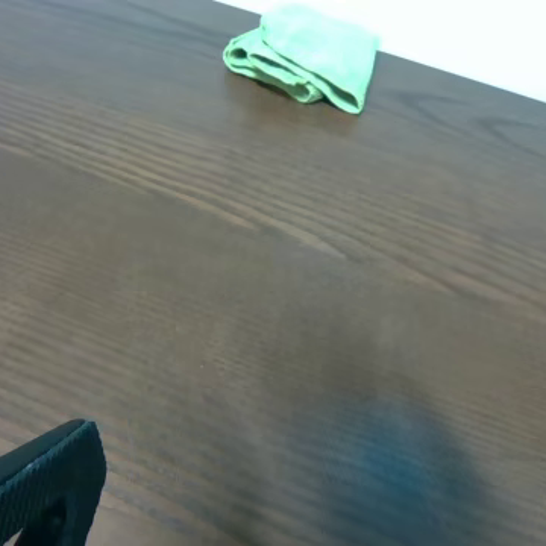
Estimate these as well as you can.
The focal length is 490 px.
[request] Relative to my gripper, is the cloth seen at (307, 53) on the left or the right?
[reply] Left
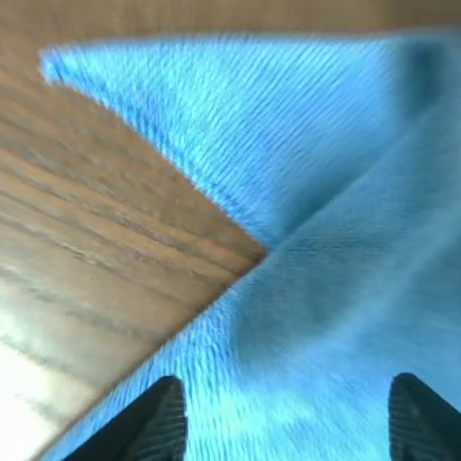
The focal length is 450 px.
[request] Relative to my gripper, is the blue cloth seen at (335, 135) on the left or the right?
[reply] Right
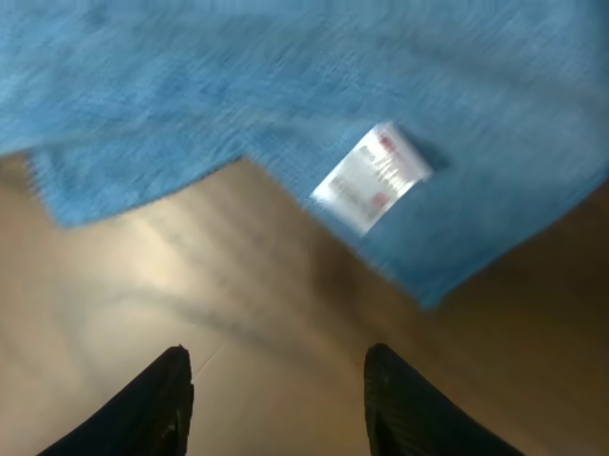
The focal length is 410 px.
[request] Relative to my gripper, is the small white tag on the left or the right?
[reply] Right
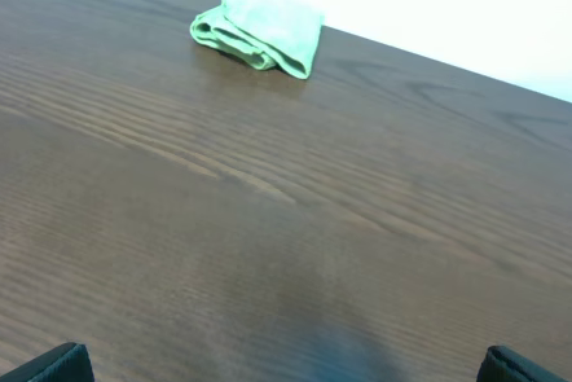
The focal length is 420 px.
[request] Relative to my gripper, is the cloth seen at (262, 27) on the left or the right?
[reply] Left
